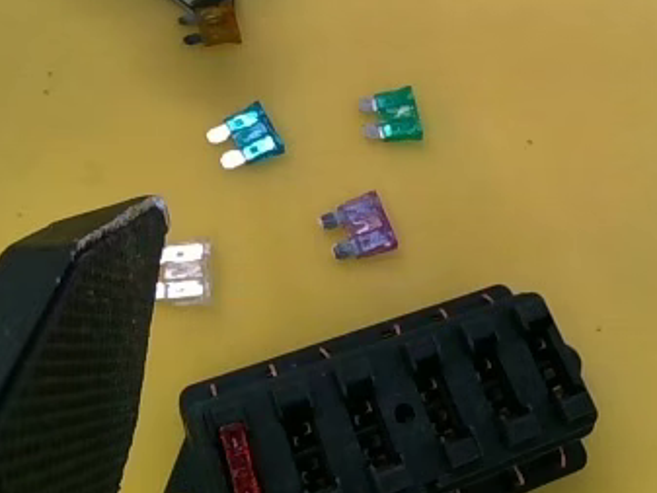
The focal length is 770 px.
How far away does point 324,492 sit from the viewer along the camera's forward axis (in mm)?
171

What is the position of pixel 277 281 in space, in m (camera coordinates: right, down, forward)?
(-0.014, 0.009, 0.219)

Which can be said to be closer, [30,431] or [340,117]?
[30,431]

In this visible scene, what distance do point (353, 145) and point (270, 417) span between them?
0.313ft

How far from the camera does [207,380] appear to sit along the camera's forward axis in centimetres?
19.1

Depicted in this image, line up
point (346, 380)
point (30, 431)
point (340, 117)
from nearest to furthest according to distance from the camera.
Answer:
point (30, 431) → point (346, 380) → point (340, 117)

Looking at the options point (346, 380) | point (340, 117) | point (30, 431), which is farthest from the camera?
point (340, 117)

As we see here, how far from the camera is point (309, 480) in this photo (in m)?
0.174

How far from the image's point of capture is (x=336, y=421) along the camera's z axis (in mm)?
179

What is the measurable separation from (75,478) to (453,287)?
0.530 feet

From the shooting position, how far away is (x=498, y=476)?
0.632 feet

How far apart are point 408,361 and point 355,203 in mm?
57

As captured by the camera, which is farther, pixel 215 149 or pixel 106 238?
pixel 215 149

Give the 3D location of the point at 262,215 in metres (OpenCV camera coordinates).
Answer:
(-0.019, -0.009, 0.227)

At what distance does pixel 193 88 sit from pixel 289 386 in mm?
106

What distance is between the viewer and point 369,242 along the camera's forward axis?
222 mm

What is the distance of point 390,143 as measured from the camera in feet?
0.793

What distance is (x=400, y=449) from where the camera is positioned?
17.7 cm

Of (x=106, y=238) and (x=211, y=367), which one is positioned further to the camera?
(x=211, y=367)

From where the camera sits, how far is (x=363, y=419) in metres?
0.183

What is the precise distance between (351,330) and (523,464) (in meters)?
0.056

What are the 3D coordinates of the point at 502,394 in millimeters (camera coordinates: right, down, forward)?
(42, 35, 190)

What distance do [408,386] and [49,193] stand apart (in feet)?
0.376
